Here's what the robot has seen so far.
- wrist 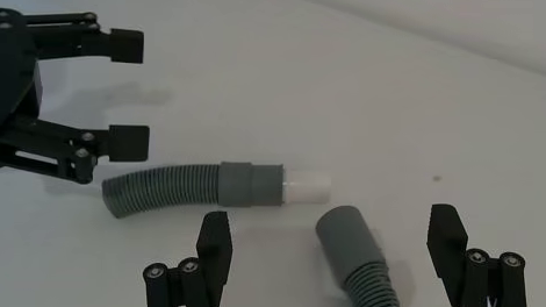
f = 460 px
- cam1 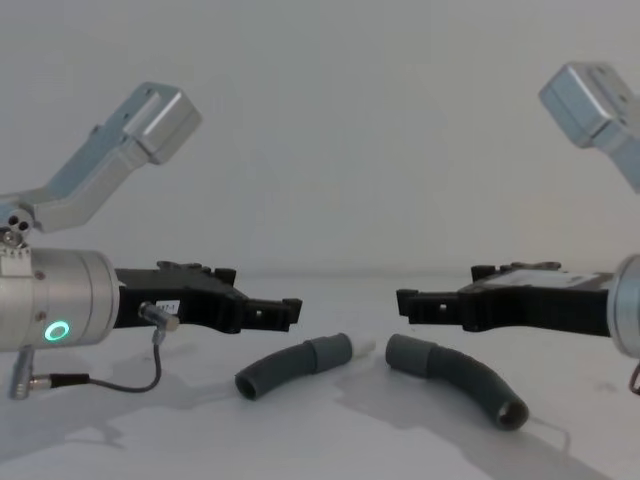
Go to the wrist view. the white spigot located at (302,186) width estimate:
2.0 centimetres
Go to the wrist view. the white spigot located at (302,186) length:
2.8 centimetres
